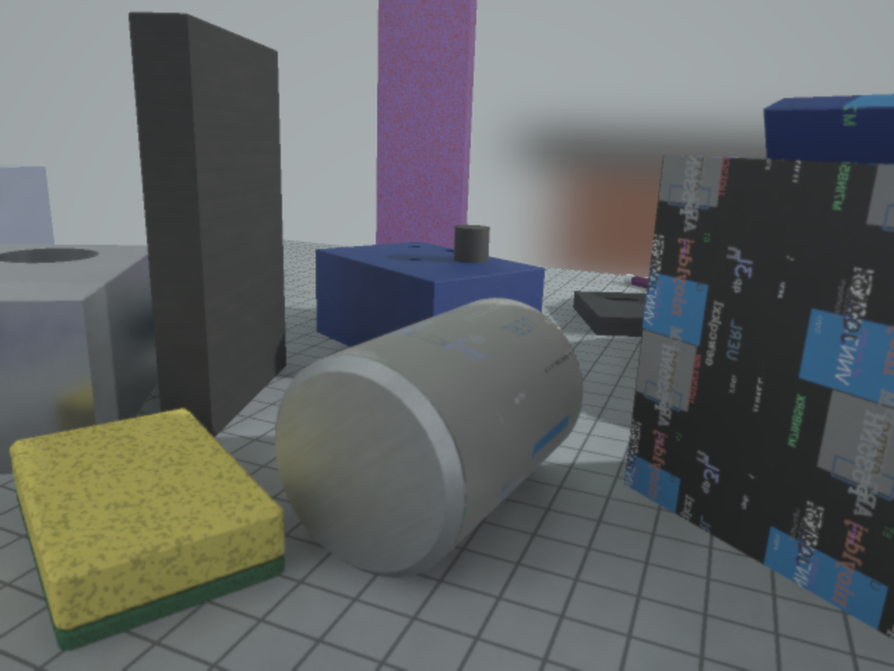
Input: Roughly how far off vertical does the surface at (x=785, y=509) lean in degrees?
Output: 0°
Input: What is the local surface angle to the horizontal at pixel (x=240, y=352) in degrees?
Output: 90°
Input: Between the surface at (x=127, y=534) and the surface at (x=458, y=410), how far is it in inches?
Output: 4 in
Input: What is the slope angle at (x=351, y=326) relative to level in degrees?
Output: 90°
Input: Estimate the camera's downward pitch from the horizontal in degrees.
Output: 16°
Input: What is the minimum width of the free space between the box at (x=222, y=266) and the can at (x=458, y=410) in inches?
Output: 3 in
